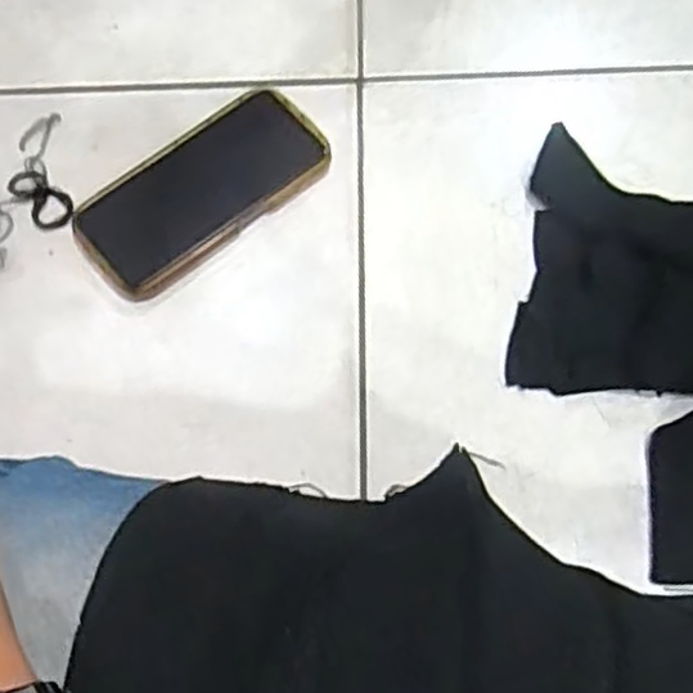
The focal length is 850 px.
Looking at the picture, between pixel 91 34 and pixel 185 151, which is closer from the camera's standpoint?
pixel 185 151

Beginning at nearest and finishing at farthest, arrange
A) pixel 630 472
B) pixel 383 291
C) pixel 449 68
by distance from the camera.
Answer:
pixel 630 472 < pixel 383 291 < pixel 449 68

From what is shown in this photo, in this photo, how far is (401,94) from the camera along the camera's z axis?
0.61 metres

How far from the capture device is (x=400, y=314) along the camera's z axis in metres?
0.54

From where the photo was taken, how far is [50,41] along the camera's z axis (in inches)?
25.07

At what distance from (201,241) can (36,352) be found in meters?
0.13

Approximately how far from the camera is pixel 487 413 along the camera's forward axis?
1.684 ft

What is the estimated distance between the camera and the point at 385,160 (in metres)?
0.59

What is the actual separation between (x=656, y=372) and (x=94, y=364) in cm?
34.5

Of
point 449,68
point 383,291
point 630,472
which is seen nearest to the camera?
point 630,472

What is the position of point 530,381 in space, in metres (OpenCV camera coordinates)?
(0.112, 0.021, 0.518)

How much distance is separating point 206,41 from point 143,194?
134mm

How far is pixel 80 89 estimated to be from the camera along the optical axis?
0.62 metres

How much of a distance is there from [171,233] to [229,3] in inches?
7.77

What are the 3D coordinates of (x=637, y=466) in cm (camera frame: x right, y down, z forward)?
(16.9, 7.0, 49.4)

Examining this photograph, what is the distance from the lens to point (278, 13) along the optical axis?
0.64 m

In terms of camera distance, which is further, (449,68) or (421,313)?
(449,68)

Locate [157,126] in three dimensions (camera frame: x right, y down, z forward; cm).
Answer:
(-13.1, -15.2, 59.9)

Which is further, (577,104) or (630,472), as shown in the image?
(577,104)

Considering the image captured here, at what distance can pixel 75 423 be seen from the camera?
525 millimetres

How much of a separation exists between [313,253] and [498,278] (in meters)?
0.12

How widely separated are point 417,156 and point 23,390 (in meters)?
0.30

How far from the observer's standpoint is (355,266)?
0.56m
